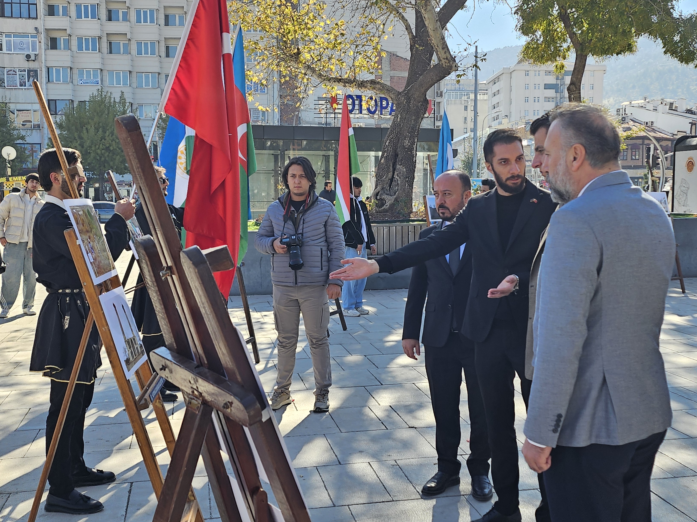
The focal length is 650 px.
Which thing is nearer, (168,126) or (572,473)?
(572,473)

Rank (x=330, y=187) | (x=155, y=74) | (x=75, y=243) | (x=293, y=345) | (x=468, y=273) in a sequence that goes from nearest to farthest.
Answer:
1. (x=75, y=243)
2. (x=468, y=273)
3. (x=293, y=345)
4. (x=330, y=187)
5. (x=155, y=74)

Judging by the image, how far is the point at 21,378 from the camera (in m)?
6.51

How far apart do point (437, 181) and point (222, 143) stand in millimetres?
1445

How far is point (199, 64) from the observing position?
14.0ft

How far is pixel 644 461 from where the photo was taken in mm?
2212

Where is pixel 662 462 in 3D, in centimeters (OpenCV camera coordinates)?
(209, 134, 426)

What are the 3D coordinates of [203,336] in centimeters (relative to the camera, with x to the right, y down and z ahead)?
(-36, 19, 162)

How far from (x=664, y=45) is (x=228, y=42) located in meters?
17.5

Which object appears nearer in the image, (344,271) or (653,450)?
(653,450)

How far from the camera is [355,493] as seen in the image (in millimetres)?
3904

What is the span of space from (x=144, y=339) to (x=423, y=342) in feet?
9.60

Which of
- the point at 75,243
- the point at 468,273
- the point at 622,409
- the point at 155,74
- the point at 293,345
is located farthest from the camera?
the point at 155,74

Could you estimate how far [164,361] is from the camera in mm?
1740

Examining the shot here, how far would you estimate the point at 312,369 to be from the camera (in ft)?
22.2

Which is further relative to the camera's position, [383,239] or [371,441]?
[383,239]

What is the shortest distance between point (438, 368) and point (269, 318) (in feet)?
18.8

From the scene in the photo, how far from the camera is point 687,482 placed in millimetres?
3954

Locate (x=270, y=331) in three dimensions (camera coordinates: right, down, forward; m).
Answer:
(-1.05, 0.95, 8.76)

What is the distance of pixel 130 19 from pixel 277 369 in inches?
2311

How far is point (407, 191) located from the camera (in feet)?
52.7

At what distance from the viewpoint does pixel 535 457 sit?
2135 mm

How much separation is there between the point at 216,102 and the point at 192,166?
461 mm
